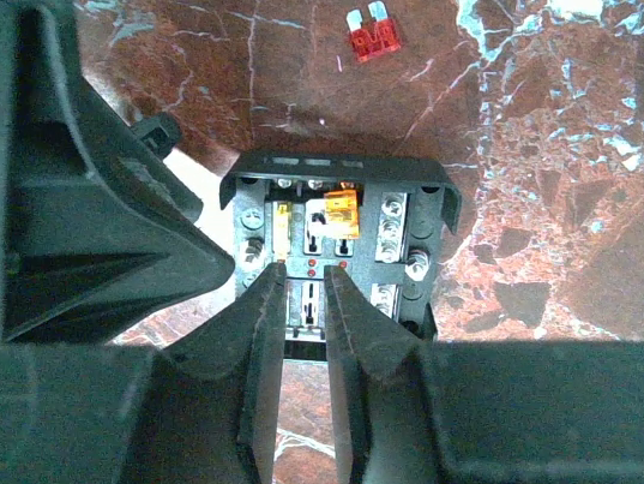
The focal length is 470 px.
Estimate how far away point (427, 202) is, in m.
0.178
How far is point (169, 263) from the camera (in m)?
0.137
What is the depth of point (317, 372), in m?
0.244
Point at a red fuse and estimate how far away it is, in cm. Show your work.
Pixel: (374, 37)
Edge pixels: (350, 38), (393, 23)
Apparent span = sqrt((393 - 350)^2 + (38 - 23)^2) = 46 px
True span: about 1.7 cm
Depth = focal length * true span / apparent span = 470 * 1.7 / 46 = 17.4 cm
